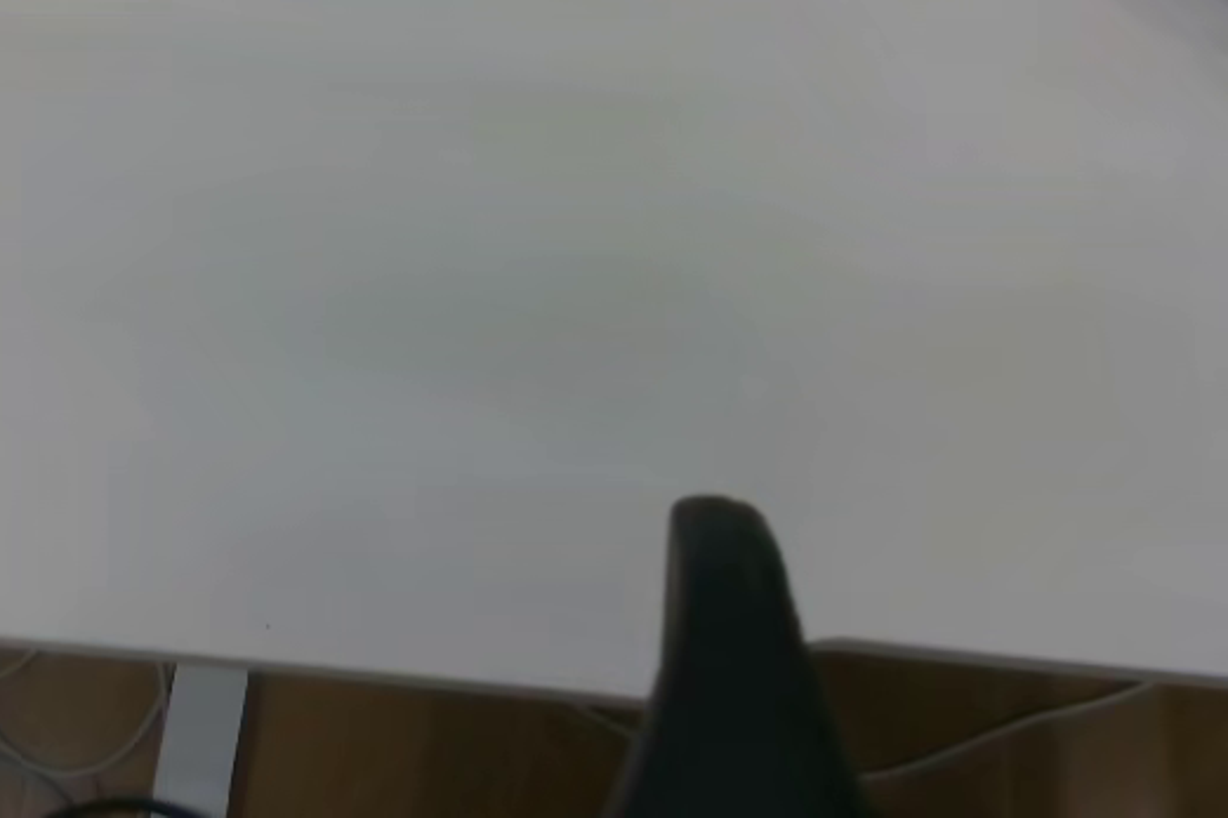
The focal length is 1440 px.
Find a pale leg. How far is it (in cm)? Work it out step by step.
Location: (203, 734)
Edges: (164, 732), (234, 744)
Apparent size = √((234 − 164)² + (744 − 732)²) = 71 px
Actual size ≈ 7.4 cm
Distance from the camera = focal length × actual size / apparent size = 1440 × 7.4 / 71 = 150.1 cm
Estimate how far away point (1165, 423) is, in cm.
49.1
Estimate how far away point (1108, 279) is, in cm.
51.3
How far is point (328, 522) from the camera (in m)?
0.471
